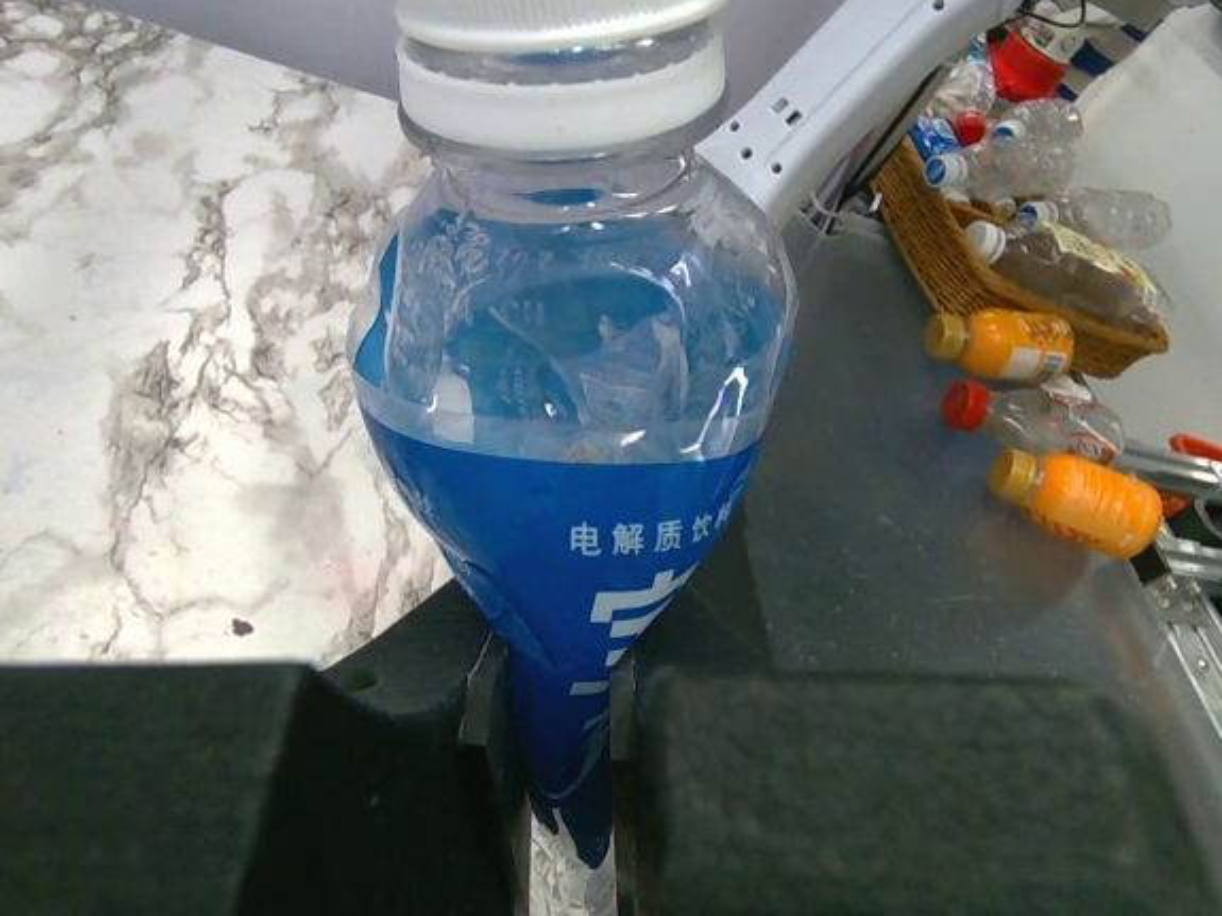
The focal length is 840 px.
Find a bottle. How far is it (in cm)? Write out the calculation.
Position in the image: (1095, 506)
Opposite edges: (1062, 535), (1089, 462)
Size in the image = √((1089 - 1062)² + (535 - 462)²) = 78 px
Physical size ≈ 6.2 cm
Depth = focal length × physical size / size in the image = 840 × 6.2 / 78 = 66.8 cm
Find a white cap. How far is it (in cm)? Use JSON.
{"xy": [987, 236], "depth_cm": 79.3}
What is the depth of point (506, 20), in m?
0.07
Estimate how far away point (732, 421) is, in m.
0.08
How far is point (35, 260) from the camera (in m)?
0.44
